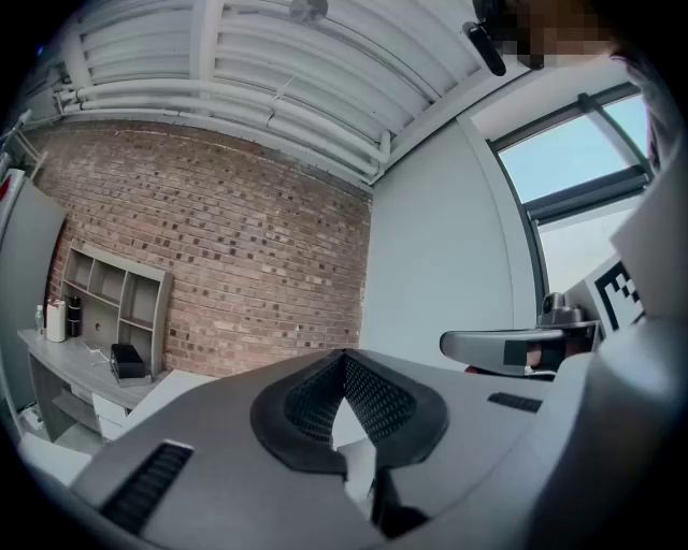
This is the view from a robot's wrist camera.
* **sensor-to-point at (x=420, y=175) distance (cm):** 115.7
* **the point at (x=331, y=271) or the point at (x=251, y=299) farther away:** point at (x=331, y=271)
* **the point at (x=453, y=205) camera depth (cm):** 90.4
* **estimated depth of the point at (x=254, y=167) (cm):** 103.4
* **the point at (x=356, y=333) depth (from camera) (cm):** 128.5
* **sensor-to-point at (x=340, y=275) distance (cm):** 128.4
